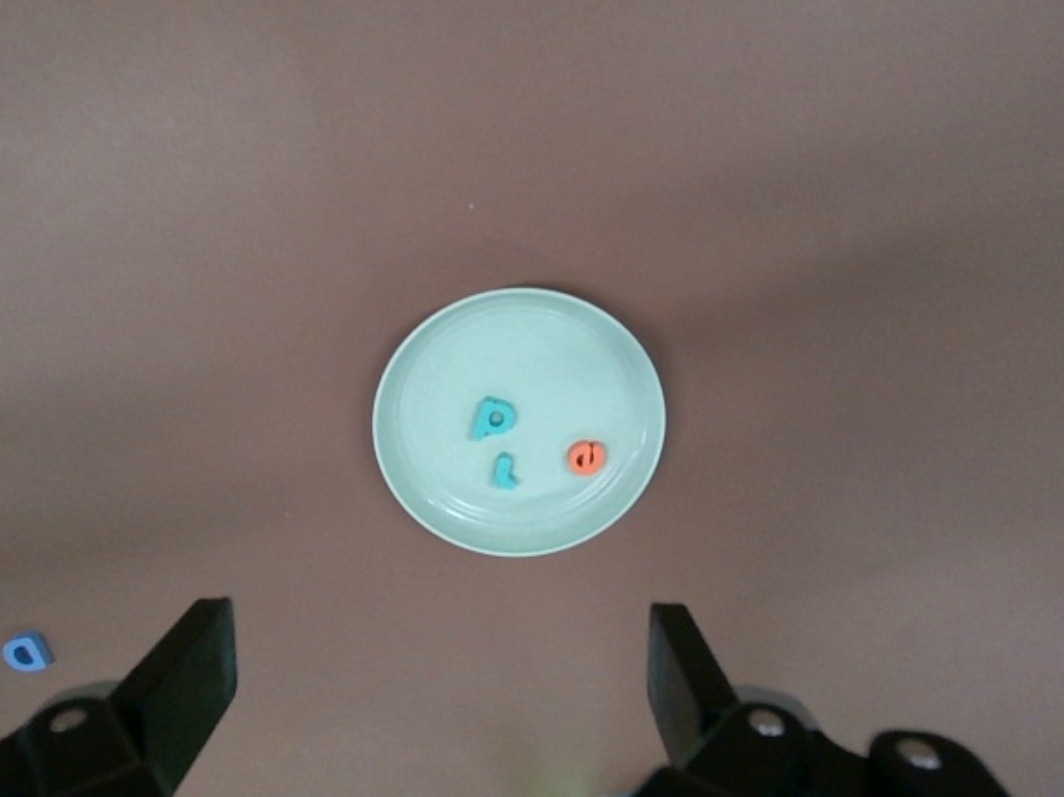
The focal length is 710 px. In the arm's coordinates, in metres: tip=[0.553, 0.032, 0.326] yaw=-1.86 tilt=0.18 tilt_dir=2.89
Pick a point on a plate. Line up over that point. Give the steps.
Plate: at (546, 332)
Spot straight below the gripper: (470, 313)
Gap right in the image ≈ 0.051 m
Gap up in the image ≈ -0.015 m
Image right, in the arm's axes = (cos(yaw), sin(yaw)) = (cos(-1.86), sin(-1.86)) = (-0.285, -0.958)
Image up, in the arm's axes = (-sin(yaw), cos(yaw)) = (0.958, -0.285)
Move = gap right · image right + gap up · image up = 0.051 · (-0.285, -0.958) + (-0.015) · (0.958, -0.285) = (-0.029, -0.045) m
Goal = tip + move = (0.553, 0.032) + (-0.029, -0.045) = (0.524, -0.013) m
Distance to move = √((-0.029)² + (-0.045)²) = 0.054 m
Lined up before the move (within 0.02 m)? 0.054 ≥ 0.02, so no
